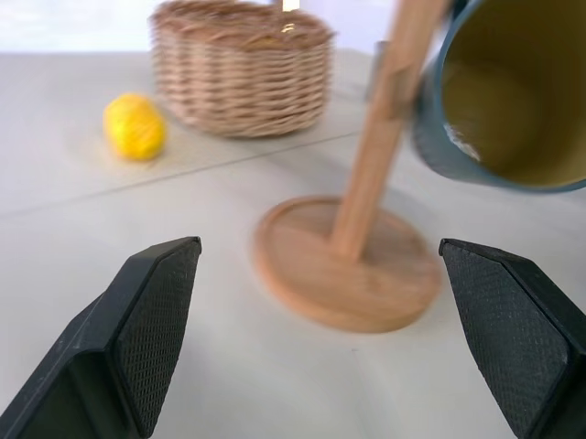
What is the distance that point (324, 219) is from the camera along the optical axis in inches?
10.57

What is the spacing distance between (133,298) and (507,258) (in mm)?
76

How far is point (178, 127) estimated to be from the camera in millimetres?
382

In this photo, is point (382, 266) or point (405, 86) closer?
point (405, 86)

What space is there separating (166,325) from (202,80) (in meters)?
0.315

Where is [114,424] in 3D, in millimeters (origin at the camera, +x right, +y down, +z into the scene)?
(-31, 35, 61)

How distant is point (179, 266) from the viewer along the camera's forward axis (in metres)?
0.086

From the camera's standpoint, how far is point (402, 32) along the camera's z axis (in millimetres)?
159

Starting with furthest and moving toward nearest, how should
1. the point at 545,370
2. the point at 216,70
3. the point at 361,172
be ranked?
the point at 216,70
the point at 361,172
the point at 545,370

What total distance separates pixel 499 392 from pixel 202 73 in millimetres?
342

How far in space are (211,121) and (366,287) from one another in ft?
0.792

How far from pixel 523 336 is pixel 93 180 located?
31.1 centimetres

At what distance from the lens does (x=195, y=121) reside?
0.373 m

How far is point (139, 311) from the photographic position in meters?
0.065

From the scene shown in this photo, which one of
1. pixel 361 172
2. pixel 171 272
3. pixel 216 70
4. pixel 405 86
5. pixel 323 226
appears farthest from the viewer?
pixel 216 70

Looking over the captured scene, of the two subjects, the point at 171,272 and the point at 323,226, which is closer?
the point at 171,272

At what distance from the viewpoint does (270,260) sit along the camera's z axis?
22.6 centimetres

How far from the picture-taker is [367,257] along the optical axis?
24.2 centimetres

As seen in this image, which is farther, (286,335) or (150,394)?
(286,335)

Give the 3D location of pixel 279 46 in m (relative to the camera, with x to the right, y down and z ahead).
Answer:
(-0.012, -0.160, 0.330)

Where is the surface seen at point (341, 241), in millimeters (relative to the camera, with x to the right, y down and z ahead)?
(31, 14, 232)

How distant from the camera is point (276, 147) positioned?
38.0 cm

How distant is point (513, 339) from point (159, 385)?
0.070 metres
